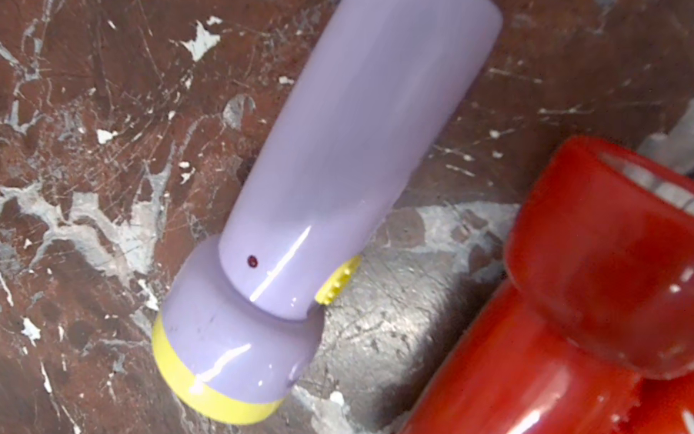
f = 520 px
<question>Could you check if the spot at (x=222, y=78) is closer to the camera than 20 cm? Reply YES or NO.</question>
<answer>YES</answer>
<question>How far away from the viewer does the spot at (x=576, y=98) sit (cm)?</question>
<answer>14.2 cm</answer>
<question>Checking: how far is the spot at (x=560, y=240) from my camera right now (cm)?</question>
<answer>12.0 cm</answer>
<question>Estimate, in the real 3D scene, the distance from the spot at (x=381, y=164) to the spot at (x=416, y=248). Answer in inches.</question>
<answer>1.8 in</answer>
